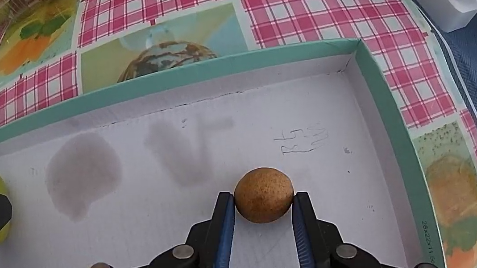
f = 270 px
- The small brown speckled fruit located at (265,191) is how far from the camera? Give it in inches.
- About 4.5 in.
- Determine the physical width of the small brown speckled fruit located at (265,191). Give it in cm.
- About 2.6 cm.
